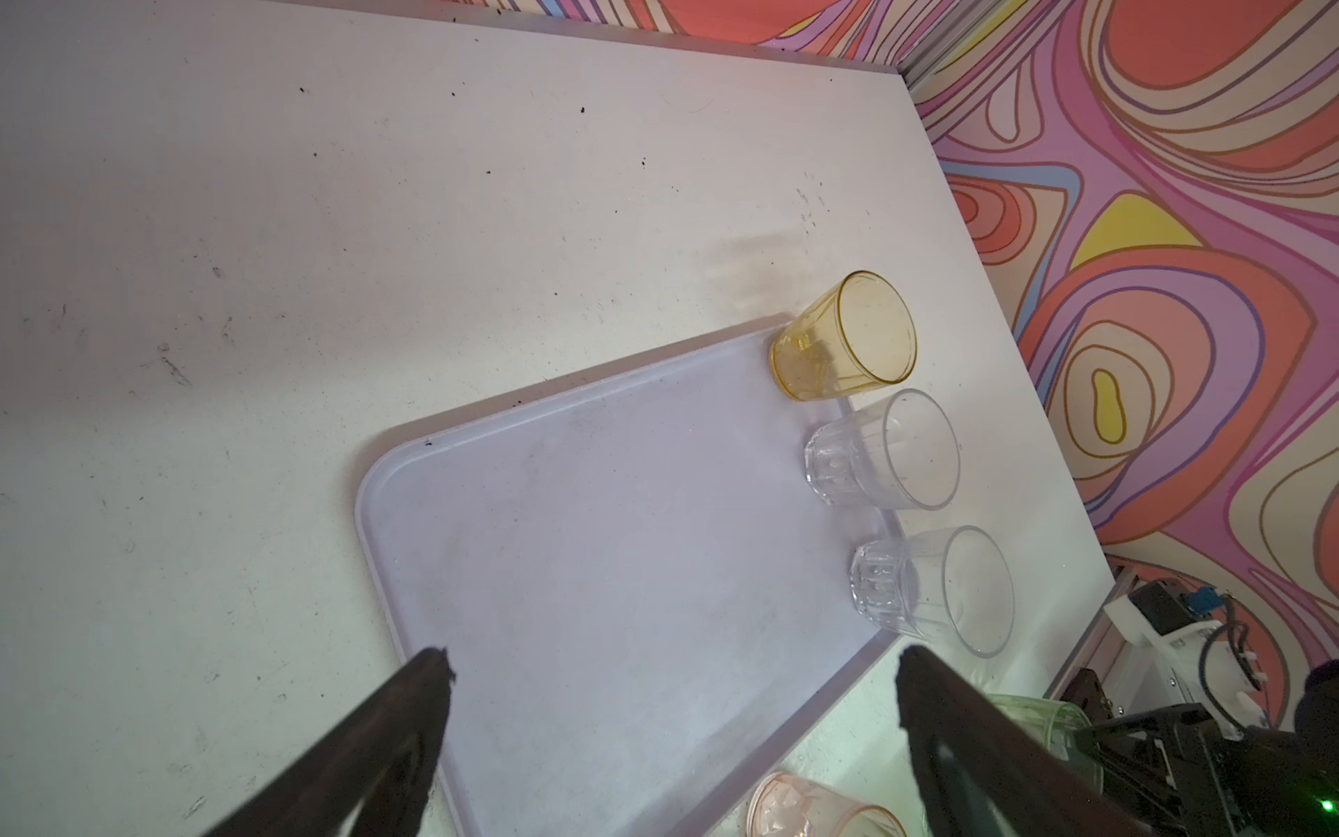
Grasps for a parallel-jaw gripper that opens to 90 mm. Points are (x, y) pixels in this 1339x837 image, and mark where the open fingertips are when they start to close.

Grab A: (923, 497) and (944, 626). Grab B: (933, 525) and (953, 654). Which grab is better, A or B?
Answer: B

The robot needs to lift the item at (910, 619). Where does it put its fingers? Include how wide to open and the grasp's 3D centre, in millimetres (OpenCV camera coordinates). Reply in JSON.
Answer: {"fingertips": [[929, 525], [941, 655]], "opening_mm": 90, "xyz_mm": [206, 130, 366]}

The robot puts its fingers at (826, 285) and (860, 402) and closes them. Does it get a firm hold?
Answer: Yes

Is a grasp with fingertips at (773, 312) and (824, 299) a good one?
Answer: No

